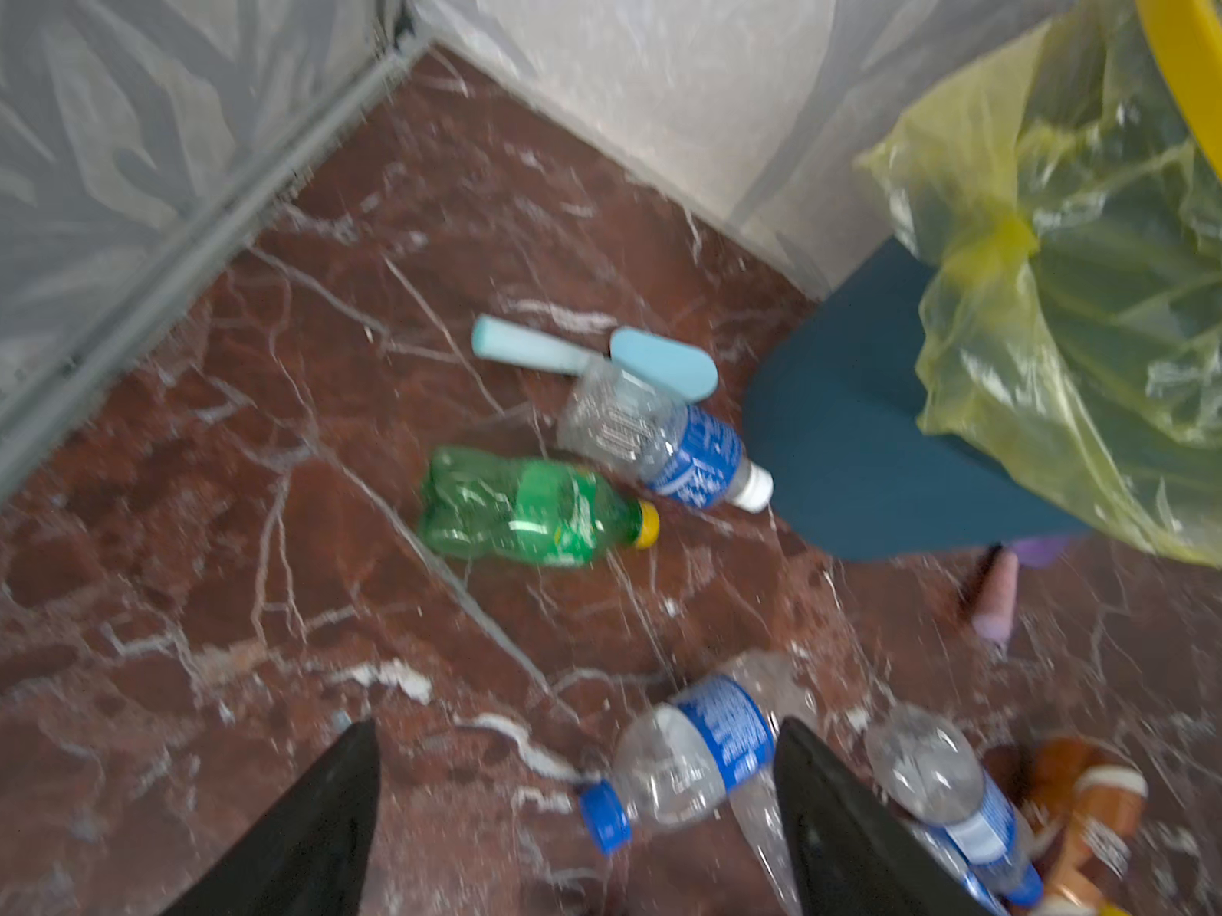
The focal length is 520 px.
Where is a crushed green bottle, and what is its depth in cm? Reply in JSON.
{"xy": [540, 512], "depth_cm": 30.2}
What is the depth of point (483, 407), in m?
0.374
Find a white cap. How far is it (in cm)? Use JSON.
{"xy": [754, 493], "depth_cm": 37.8}
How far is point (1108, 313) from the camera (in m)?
0.193
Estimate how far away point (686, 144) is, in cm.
51.7
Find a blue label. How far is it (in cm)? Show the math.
Location: (718, 707)
Endpoints: (705, 742), (758, 708)
Apparent span = √((758 − 705)² + (742 − 708)²) = 63 px
True span ≈ 3.9 cm
Distance from the camera = focal length × true span ÷ apparent span = 520 × 3.9 ÷ 63 = 32.2 cm
